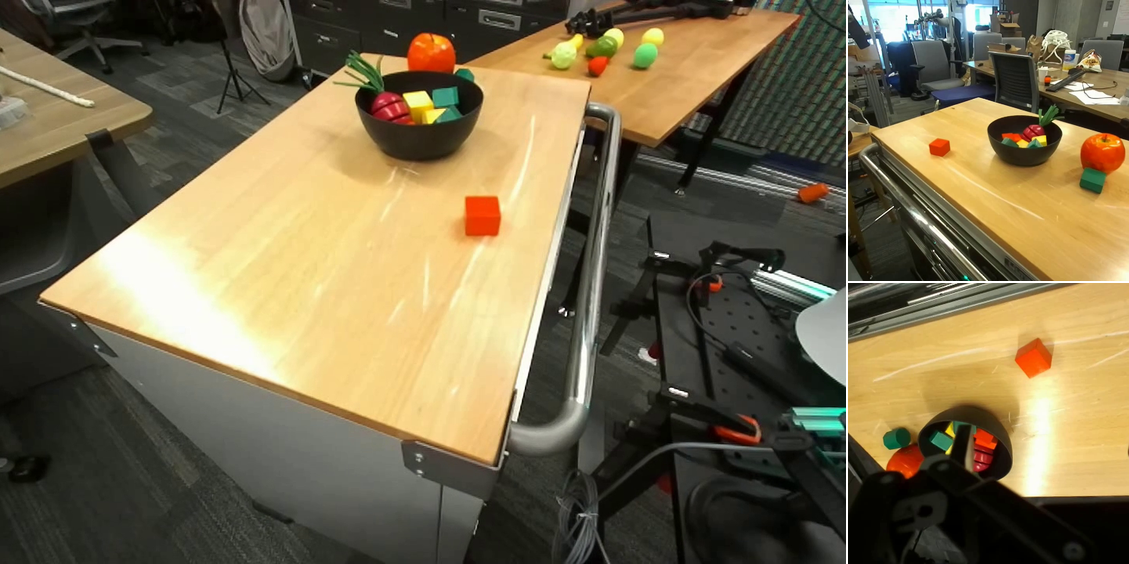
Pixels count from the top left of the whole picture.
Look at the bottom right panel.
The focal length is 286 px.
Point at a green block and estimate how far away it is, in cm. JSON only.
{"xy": [897, 438], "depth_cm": 57.4}
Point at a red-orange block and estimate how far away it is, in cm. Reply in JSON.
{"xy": [1033, 359], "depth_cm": 38.9}
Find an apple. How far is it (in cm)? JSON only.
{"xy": [904, 459], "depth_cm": 59.2}
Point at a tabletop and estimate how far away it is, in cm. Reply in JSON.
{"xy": [1116, 385], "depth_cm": 42.1}
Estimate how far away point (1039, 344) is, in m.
0.393
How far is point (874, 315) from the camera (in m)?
0.480
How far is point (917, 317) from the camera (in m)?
0.430
